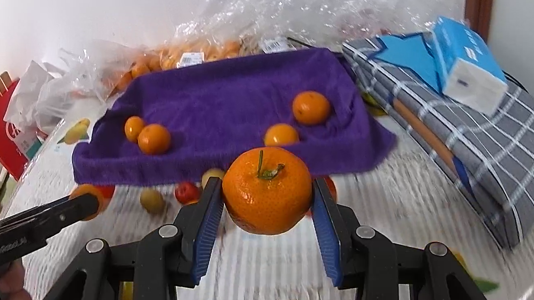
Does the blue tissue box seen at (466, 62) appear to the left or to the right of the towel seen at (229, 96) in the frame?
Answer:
right
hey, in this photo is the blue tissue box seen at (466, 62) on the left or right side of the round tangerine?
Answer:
right
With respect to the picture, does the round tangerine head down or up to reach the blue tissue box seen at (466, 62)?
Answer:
up
